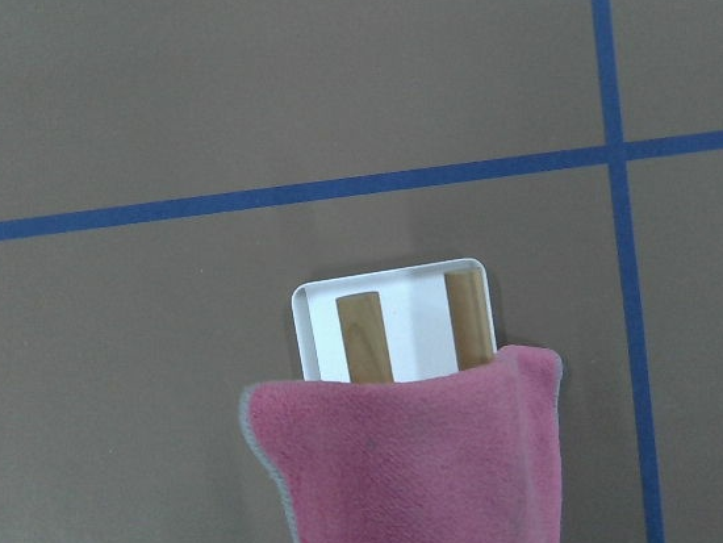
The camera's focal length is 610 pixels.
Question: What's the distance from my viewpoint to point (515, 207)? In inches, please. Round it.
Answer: About 13in

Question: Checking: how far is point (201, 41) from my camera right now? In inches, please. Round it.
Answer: About 13in

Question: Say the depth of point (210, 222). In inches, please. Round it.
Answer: About 13in

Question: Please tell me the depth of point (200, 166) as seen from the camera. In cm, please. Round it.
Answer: About 33cm

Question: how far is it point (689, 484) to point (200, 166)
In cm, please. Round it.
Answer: About 33cm

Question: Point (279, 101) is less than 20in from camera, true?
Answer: Yes

